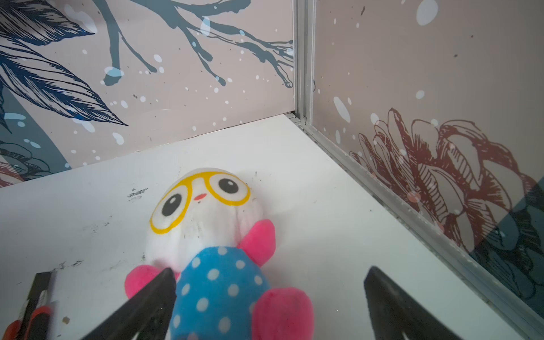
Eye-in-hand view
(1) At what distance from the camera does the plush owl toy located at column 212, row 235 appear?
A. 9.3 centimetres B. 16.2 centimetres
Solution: B.
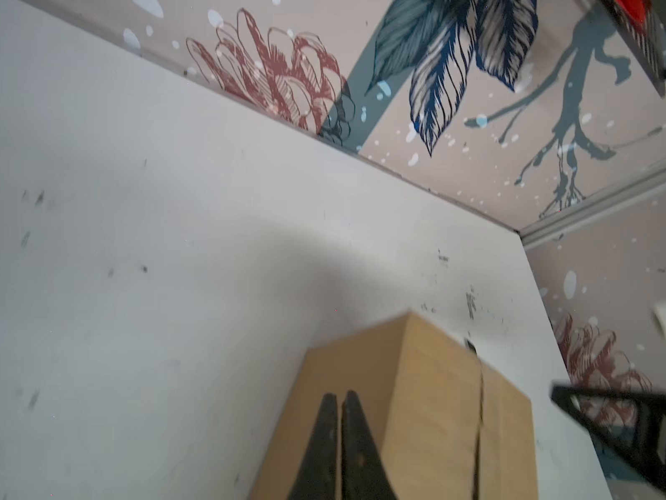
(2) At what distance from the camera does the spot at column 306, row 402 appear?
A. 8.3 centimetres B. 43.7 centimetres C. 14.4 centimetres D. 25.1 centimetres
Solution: D.
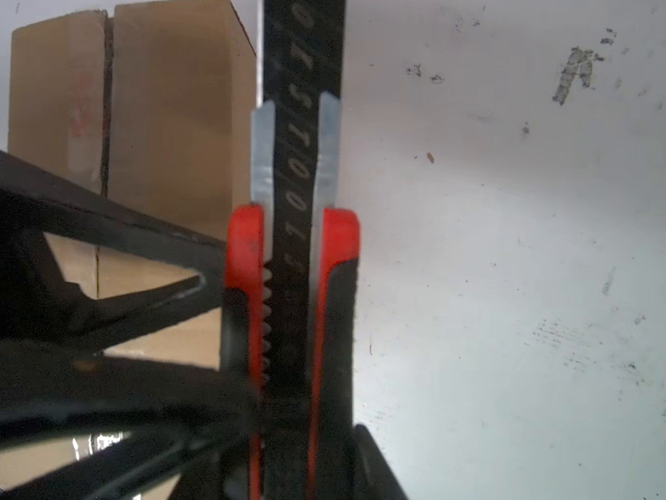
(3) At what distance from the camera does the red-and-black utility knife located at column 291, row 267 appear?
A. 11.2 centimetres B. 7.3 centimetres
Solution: B.
